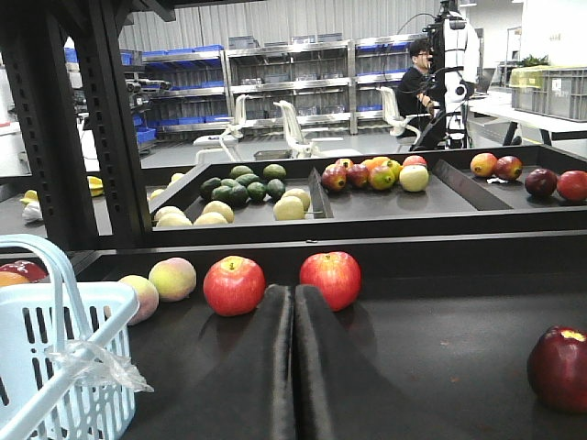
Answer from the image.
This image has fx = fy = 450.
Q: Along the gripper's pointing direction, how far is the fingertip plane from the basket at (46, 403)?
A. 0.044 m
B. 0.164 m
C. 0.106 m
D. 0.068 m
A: B
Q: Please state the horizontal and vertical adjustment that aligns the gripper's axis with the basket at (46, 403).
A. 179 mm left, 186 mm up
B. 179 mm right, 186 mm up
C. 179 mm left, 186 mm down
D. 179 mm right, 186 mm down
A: C
